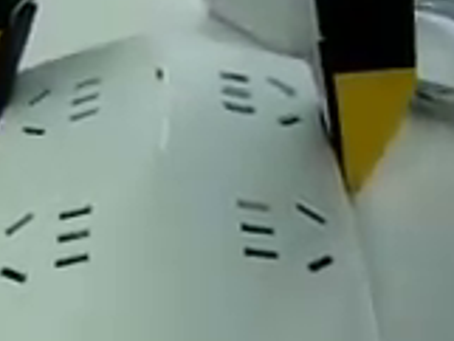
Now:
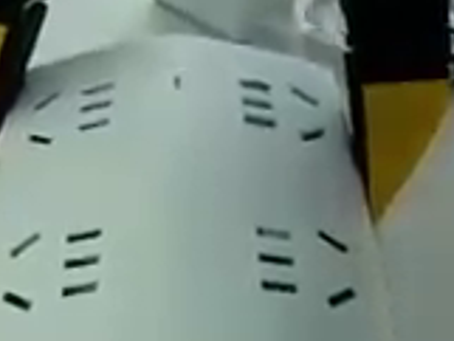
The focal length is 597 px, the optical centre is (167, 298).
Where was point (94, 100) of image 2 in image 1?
moved
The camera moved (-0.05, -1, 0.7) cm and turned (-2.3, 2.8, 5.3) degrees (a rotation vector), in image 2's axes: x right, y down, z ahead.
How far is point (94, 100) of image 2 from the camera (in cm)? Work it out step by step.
Match in image 1: it moved, so can't triangulate
Depth ≈ 14.3 cm
